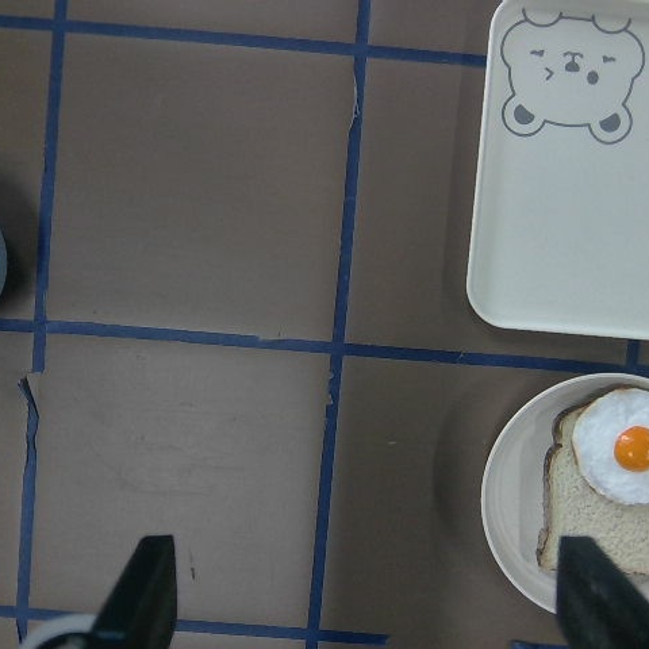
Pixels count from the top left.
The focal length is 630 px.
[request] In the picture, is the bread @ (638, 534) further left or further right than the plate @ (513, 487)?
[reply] right
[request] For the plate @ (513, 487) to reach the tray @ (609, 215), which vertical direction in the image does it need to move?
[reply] up
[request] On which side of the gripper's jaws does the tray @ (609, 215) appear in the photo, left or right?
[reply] right
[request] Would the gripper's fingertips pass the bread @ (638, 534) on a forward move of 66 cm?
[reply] Yep
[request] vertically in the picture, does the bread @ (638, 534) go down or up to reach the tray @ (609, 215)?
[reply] up
